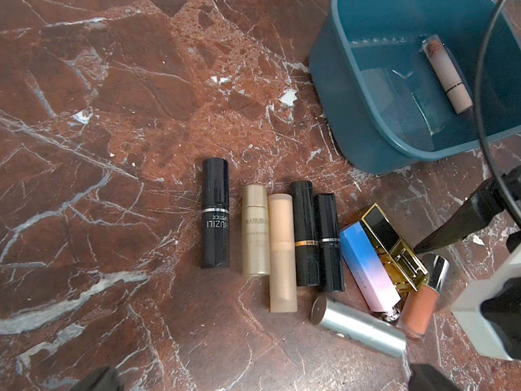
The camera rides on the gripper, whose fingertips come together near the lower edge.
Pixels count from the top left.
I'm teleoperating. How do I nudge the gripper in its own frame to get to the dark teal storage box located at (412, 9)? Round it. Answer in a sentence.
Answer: Move the gripper 6 in to the right, 5 in up and 13 in forward.
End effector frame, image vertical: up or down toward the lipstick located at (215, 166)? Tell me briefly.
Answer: Should be up.
